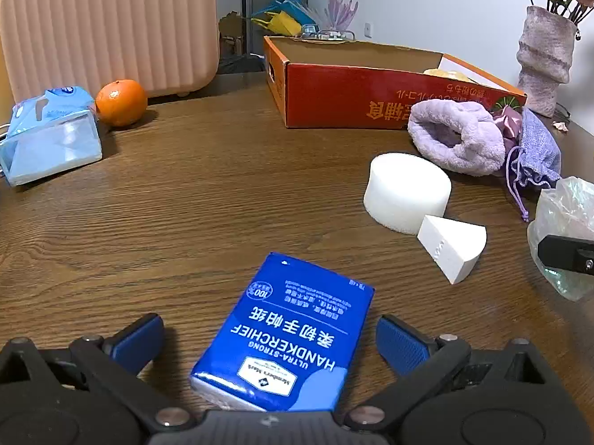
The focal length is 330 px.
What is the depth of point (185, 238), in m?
0.205
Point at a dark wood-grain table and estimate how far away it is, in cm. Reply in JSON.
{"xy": [193, 208], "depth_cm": 22.9}
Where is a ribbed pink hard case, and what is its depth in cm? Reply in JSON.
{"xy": [108, 18], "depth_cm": 30.9}
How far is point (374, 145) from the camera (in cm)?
30.5
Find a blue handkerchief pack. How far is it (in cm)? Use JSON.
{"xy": [291, 332], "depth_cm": 12.4}
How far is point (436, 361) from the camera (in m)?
0.080
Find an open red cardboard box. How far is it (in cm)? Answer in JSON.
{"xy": [344, 92], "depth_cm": 30.4}
